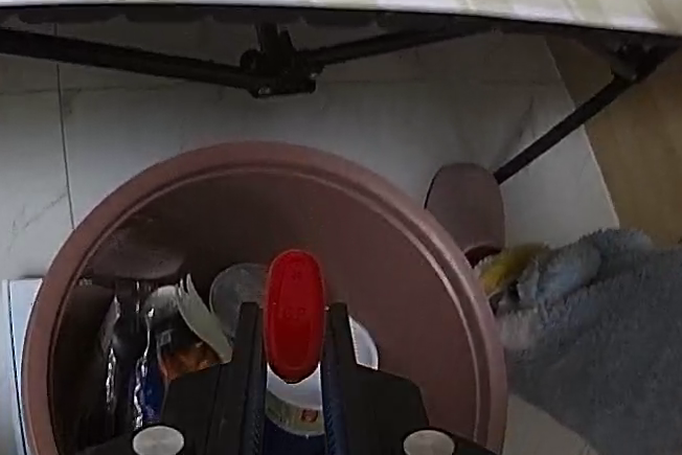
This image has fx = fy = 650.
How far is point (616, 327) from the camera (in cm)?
39.4
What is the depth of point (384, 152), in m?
0.821
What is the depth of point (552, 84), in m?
1.012
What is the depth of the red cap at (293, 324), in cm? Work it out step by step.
Real size ≈ 2.6 cm
Edges: (291, 383), (297, 250)
Size in pixels = √((297 − 291)² + (383 − 250)²) = 133 px
Depth = focal length × real size / size in pixels = 650 × 2.6 / 133 = 12.7 cm
